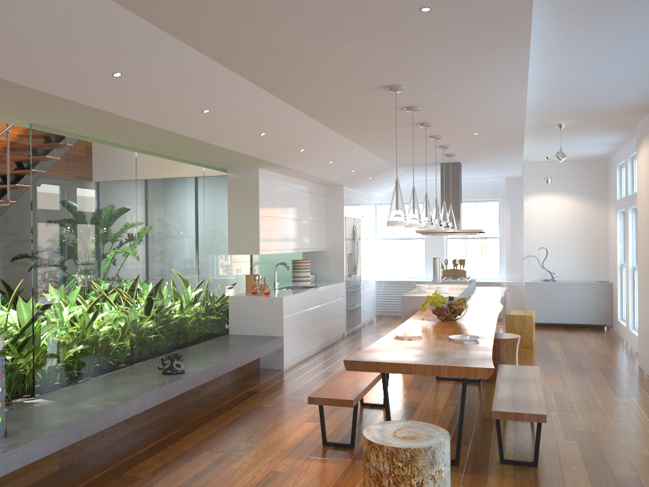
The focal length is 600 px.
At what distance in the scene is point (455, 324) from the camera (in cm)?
520

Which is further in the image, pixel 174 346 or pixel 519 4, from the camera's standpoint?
pixel 174 346

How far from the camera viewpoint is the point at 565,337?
870cm

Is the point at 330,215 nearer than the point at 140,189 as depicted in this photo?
No

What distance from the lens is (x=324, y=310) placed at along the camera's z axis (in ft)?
26.7

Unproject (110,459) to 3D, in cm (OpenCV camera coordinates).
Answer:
(-142, 143, 398)

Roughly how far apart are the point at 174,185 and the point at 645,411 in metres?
4.64

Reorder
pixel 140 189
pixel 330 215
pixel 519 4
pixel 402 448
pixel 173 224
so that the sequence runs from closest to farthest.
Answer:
pixel 519 4
pixel 402 448
pixel 140 189
pixel 173 224
pixel 330 215

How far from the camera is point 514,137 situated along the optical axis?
21.3 ft

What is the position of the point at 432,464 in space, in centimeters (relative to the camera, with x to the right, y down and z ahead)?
(54, 111, 302)

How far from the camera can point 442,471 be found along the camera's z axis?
10.1 feet

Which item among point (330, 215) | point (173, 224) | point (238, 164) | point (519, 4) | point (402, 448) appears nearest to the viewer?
point (519, 4)

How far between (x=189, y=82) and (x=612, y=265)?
7994 mm

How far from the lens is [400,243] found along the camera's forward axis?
37.9 feet

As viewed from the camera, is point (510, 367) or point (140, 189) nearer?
point (510, 367)

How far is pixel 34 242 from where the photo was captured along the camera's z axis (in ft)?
13.6

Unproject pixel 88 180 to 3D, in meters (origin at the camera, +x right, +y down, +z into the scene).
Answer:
(-1.84, -0.49, 4.69)

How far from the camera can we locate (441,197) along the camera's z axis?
858 centimetres

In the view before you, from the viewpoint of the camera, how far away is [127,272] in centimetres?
515

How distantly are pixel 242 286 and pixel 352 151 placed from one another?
2.10m

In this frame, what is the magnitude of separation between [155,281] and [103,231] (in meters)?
0.86

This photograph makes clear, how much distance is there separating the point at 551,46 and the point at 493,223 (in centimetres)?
730

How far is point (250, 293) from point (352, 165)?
84.1 inches
